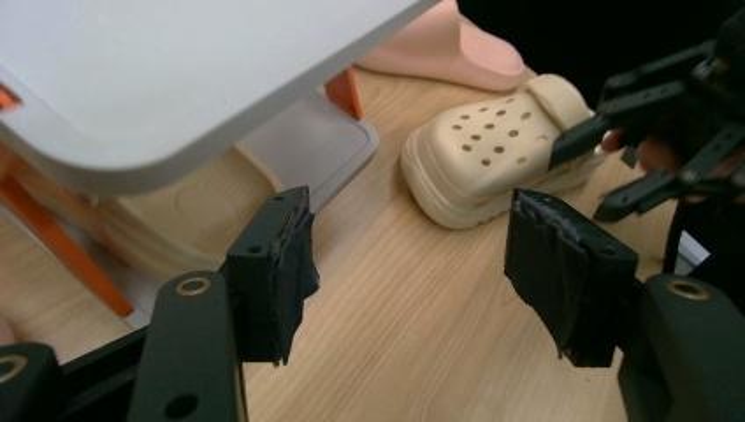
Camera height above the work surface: 0.254 meters
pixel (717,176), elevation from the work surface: 0.162 meters
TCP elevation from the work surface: 0.167 meters
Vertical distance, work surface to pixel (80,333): 0.000 meters
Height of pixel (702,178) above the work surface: 0.159 meters
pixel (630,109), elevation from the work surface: 0.152 meters
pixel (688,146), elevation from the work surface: 0.145 meters
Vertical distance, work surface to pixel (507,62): 0.029 meters
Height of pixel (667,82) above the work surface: 0.164 meters
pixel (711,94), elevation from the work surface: 0.176 meters
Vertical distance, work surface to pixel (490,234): 0.000 meters
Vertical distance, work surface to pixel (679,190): 0.151 meters
